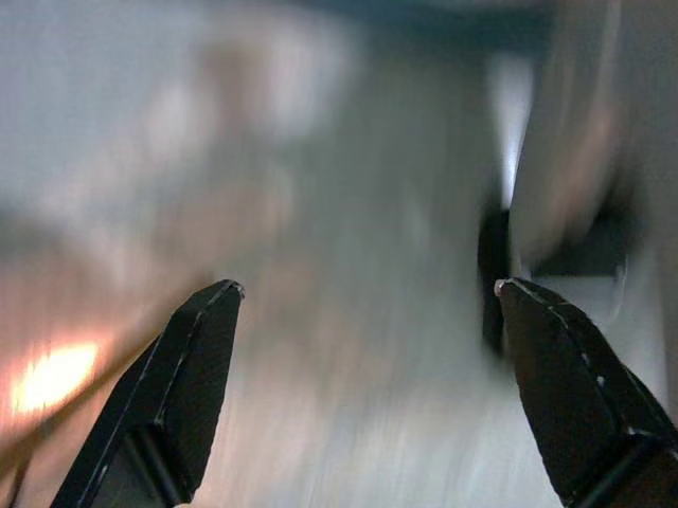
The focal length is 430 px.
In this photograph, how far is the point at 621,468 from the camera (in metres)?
0.07

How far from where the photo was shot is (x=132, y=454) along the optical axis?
66 mm

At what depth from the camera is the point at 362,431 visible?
1.694ft

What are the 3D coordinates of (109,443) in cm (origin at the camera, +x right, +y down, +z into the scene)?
(-3.5, 2.9, 6.4)

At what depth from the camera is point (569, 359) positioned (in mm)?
80

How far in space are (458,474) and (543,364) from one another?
1.609 feet

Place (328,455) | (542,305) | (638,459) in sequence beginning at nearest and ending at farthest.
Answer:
1. (638,459)
2. (542,305)
3. (328,455)

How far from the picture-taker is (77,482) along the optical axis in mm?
60

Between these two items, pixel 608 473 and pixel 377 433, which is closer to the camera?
pixel 608 473

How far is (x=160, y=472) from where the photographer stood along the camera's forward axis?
0.07 meters

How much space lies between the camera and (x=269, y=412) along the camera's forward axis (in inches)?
19.84

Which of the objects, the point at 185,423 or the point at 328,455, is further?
the point at 328,455

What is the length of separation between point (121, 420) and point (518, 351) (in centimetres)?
8.4

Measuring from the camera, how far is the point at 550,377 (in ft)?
0.28

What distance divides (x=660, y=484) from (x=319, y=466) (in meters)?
0.50

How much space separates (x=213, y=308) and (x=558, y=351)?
7.0cm

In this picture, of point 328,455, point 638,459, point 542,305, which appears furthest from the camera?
point 328,455

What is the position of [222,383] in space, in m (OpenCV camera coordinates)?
(-0.027, 0.029, 0.096)

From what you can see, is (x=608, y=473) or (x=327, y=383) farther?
(x=327, y=383)

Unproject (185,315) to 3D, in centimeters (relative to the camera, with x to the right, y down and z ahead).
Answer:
(-3.1, 1.2, 8.5)

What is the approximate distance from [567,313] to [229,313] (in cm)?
7.3

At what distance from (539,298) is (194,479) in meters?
0.08

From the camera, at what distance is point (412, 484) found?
1.685 ft
